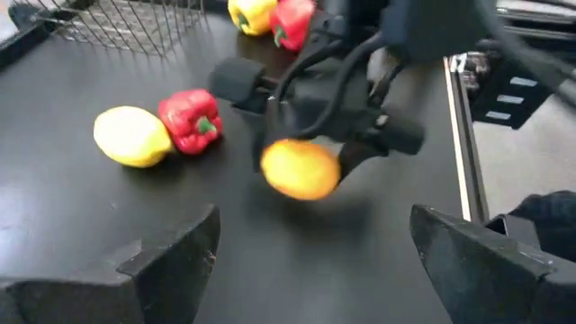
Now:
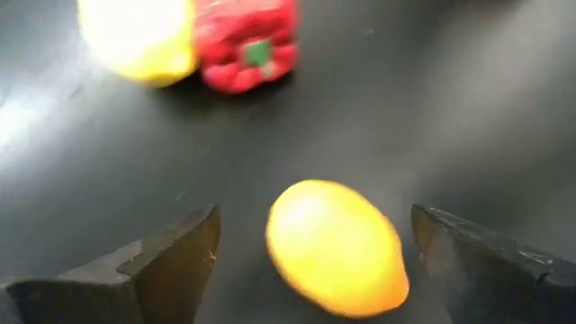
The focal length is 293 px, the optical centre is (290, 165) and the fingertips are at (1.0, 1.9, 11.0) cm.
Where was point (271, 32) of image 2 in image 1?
[208, 113]
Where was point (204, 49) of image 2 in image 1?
[177, 130]
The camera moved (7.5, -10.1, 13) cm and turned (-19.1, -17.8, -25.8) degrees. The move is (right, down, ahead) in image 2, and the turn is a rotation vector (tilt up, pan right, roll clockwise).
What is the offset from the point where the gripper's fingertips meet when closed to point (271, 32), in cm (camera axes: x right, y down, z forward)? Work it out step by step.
Same point in image 1: (208, 113)
Lens distortion: small
Corrected for the turn = (208, 113) rotated by (19.1, 17.8, 25.8) degrees = (352, -7)
Disparity in x = 352 - 271 = 81 px
Pixels from centre = 352 - 290 = 62 px
Depth = (focal length · move right - pixels from centre · move ahead) / disparity = (293 · 7.5 - 62 · 13) / 81 = (2197.5 - 806) / 81 = 1391.5 / 81 = 17.2 cm
Right of the camera = (x - centre x) · depth / focal length = (271 - 290) · 17.2 / 293 = -1.1 cm
Down from the camera = (y - centre y) · depth / focal length = (32 - 165) · 17.2 / 293 = -7.8 cm
From the fingertips = (right, down, depth) - fingertips = (-1.1, -7.8, 17.2) - (1.0, 1.9, 11.0) = (-2.1, -9.7, 6.2) cm
Would closing now pinch that exact spot? no
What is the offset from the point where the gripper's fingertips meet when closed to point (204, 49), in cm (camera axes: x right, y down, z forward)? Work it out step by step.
Same point in image 1: (177, 130)
Lens distortion: small
Corrected for the turn = (177, 130) rotated by (19.1, 17.8, 25.8) degrees = (314, 1)
Disparity in x = 314 - 204 = 110 px
Pixels from centre = 314 - 290 = 24 px
Depth = (focal length · move right - pixels from centre · move ahead) / disparity = (293 · 7.5 - 24 · 13) / 110 = (2197.5 - 312) / 110 = 1885.5 / 110 = 17.1 cm
Right of the camera = (x - centre x) · depth / focal length = (204 - 290) · 17.1 / 293 = -5.0 cm
Down from the camera = (y - centre y) · depth / focal length = (49 - 165) · 17.1 / 293 = -6.8 cm
From the fingertips = (right, down, depth) - fingertips = (-5.0, -6.8, 17.1) - (1.0, 1.9, 11.0) = (-6.0, -8.7, 6.1) cm
Would closing now pinch that exact spot? no
